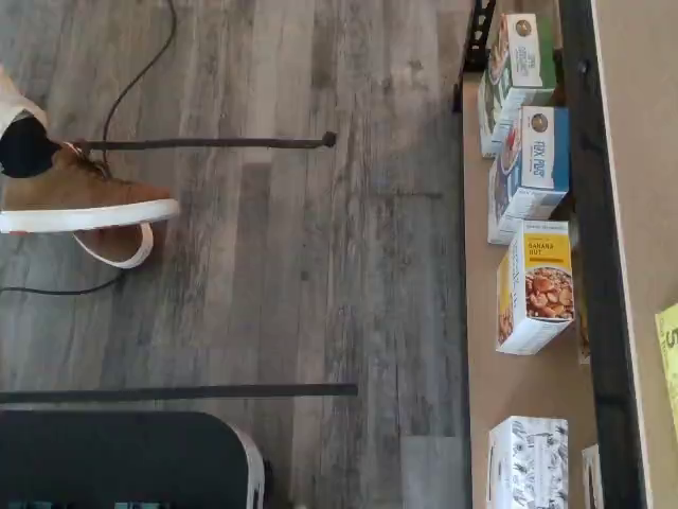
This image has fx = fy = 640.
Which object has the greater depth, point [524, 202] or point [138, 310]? Point [138, 310] is more distant.
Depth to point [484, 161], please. It's roughly 42.3in from the lens.
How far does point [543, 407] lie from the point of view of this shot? Approximately 37.0in.
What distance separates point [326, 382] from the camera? Roughly 41.0in from the viewpoint.
